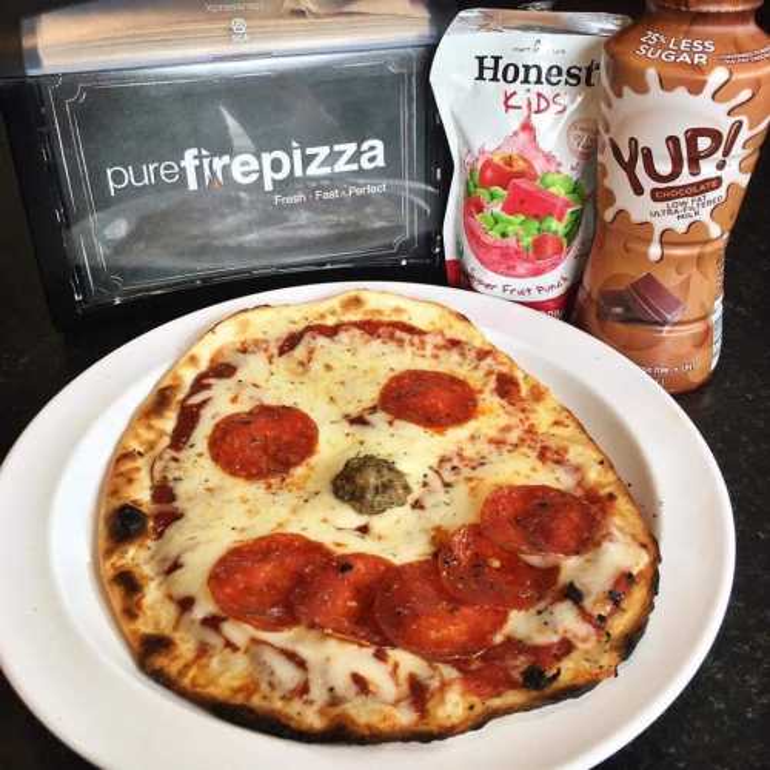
The camera sees the pizza crust at a depth of 53 centimetres.
The spot at pixel <256, 65> is at a depth of 66 centimetres.
The camera's distance to the juice pouch at pixel <521, 148> is greater than its distance to the pizza at pixel <365, 527> by 11 centimetres.
In this image, the depth of the spot at pixel <304, 659> is roughly 53 centimetres.
The distance from the camera to the pepperoni slice at pixel <431, 615> is 54 centimetres.
